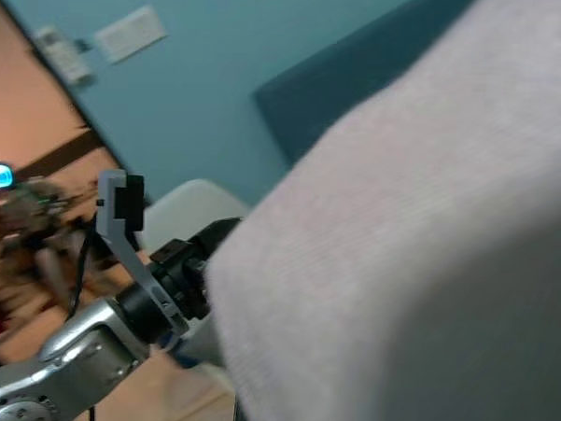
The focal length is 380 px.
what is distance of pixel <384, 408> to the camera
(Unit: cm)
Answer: ~14.5 centimetres
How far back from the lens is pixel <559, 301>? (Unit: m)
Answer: ~0.142 metres
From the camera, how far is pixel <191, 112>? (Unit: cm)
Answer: ~103.6 centimetres
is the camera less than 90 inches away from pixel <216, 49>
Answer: yep
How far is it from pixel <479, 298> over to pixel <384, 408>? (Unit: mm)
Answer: ~55 millimetres
